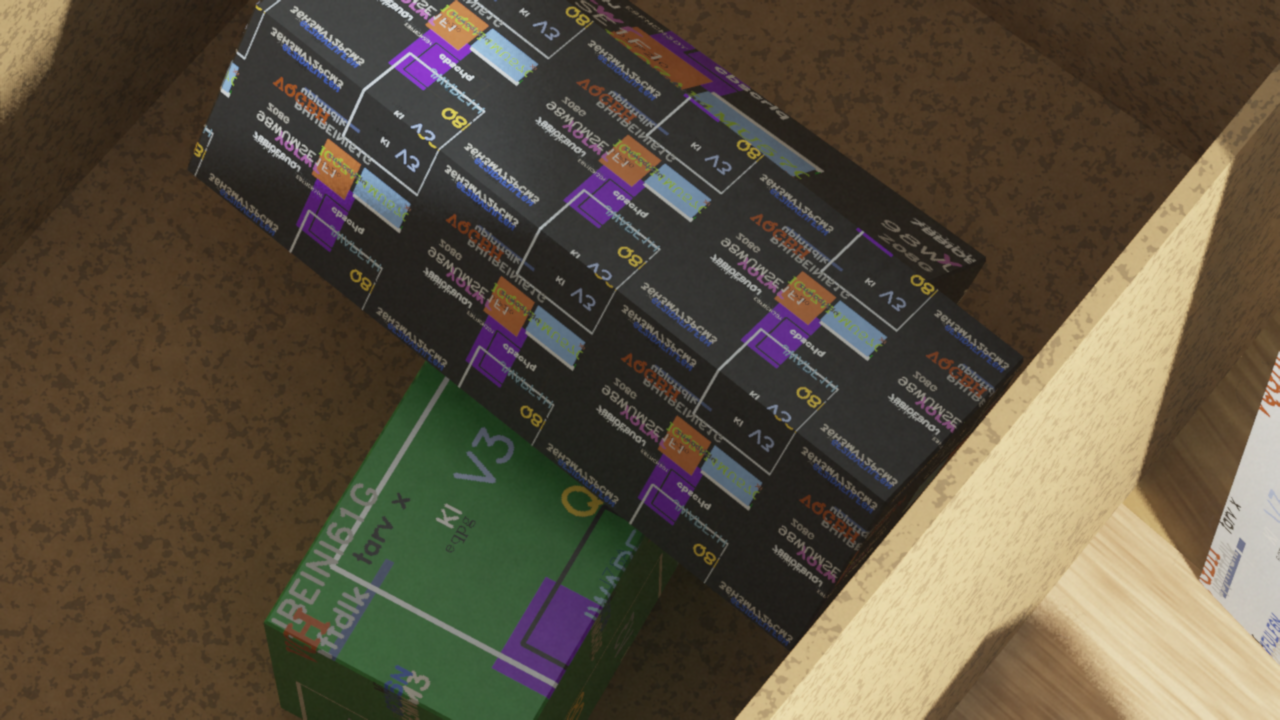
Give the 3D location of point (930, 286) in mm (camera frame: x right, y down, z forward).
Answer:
(75, -19, 1210)

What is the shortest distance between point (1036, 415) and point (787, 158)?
0.623 feet

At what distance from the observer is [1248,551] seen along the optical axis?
125.9 centimetres

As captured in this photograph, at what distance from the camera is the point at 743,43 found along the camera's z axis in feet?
4.488

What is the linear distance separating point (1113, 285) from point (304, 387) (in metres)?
0.305

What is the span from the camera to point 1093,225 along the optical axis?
1.346 metres

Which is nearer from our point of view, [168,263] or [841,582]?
[841,582]

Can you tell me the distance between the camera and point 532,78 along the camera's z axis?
1.207 meters

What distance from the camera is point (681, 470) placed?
3.907ft

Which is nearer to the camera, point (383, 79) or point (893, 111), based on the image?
point (383, 79)

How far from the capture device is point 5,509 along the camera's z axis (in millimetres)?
1311

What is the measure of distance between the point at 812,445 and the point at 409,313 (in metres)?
0.122

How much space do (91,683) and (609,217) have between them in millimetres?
219

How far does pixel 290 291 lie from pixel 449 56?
0.156 meters

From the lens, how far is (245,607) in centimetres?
130.0

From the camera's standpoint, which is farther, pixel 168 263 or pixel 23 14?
pixel 168 263

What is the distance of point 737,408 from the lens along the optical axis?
3.833 feet

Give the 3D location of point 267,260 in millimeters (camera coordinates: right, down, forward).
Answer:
(-107, -29, 1340)

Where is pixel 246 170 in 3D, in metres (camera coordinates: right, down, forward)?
(-0.103, -0.050, 1.223)

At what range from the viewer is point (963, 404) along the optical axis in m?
1.187

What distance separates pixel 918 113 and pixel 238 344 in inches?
8.23
